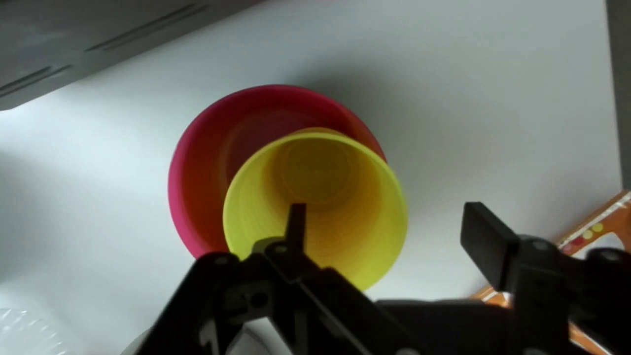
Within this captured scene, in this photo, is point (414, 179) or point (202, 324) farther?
point (414, 179)

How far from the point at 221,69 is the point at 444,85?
13.7cm

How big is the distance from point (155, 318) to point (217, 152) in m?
0.160

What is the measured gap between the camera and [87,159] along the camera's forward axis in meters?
0.250

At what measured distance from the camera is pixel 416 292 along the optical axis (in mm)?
265

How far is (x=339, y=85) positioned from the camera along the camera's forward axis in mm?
224

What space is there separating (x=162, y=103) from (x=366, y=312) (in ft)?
0.669

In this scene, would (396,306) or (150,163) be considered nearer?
(396,306)

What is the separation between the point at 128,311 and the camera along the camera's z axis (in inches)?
11.40

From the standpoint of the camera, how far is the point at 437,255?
25.4cm

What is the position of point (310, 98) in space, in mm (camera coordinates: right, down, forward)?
(-4, -43, 189)

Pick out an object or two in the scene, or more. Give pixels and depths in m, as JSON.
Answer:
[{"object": "orange snack packet", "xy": [609, 227], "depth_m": 0.201}, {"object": "pink-red bowl", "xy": [197, 182], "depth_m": 0.208}, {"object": "yellow cup", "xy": [320, 231], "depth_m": 0.221}]

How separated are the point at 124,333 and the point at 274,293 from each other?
0.813 feet

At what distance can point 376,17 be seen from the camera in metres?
0.210

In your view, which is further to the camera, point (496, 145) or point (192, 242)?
point (496, 145)

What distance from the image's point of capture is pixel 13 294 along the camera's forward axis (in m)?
0.289

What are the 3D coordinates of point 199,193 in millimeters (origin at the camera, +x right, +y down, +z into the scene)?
(-68, 8, 209)

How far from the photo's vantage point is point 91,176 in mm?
254
